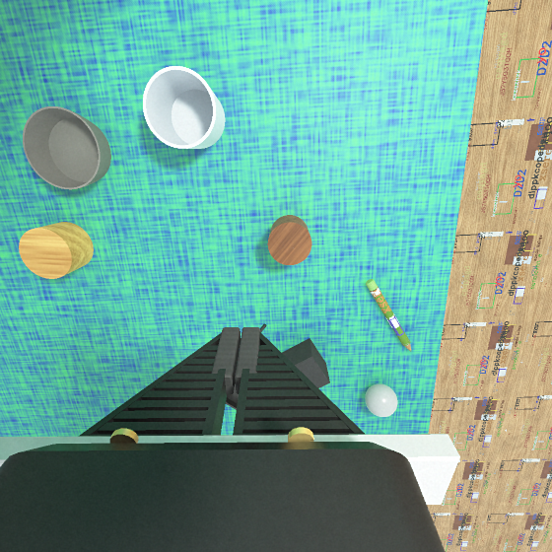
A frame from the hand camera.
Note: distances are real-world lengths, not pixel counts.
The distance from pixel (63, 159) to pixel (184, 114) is 5.3 inches.
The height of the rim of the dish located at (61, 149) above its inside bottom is 1.0 inches.
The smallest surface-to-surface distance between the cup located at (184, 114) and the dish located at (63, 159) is 2.4 inches.
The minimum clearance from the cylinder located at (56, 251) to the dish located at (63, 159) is 1.6 inches.
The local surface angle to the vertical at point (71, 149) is 90 degrees.
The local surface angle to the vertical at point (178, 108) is 89 degrees.
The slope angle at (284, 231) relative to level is 0 degrees.
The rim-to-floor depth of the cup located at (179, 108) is 2.0 inches.
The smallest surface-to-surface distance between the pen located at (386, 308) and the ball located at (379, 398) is 2.0 inches.
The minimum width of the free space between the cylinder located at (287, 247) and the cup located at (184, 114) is 3.7 inches.
